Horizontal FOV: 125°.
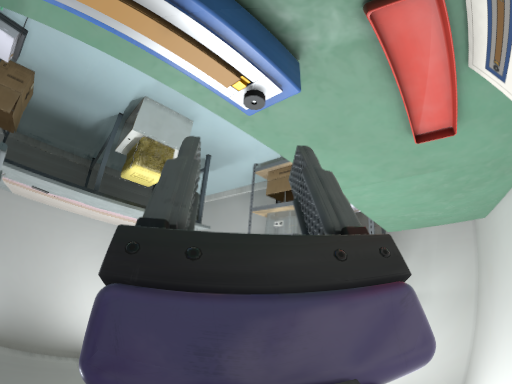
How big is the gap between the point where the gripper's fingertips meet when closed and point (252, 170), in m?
2.50

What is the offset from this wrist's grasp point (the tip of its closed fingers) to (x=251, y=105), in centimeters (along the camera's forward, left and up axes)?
(9.6, -0.1, 7.4)

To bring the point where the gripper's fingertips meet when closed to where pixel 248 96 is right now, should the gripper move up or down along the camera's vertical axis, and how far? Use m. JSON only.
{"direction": "up", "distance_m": 0.079}

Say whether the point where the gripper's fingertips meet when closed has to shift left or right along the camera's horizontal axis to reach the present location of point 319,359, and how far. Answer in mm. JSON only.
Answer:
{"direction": "right", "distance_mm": 19}

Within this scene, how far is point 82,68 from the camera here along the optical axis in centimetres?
112.6

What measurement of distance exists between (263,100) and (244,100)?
0.02 m

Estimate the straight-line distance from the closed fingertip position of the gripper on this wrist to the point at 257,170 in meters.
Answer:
2.27

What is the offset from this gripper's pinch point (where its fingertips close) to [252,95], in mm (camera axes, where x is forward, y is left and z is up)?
(80, -2, 80)

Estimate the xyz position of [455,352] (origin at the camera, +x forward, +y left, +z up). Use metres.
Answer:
(1.008, -1.523, -1.225)

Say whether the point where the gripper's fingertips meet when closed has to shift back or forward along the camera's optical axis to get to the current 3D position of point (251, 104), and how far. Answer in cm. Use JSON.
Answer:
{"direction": "forward", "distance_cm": 9.4}

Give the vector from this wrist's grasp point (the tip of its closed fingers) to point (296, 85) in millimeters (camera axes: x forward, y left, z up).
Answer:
(86, -50, 96)

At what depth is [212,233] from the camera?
67mm

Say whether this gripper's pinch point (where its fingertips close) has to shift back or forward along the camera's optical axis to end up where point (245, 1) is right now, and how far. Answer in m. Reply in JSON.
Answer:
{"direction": "forward", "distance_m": 0.036}

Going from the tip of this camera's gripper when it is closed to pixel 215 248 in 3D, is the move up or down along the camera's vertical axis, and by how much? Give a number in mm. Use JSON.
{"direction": "down", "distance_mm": 37}

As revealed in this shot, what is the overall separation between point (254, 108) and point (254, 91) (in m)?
0.02

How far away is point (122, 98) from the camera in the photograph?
147.8 cm

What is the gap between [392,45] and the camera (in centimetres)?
20.8

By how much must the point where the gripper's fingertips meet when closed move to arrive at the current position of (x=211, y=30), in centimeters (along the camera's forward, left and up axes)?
(1.7, 3.3, 12.0)

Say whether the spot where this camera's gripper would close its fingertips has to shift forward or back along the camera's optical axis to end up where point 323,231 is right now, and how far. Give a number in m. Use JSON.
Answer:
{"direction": "back", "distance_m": 0.051}

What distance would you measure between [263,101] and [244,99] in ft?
0.07
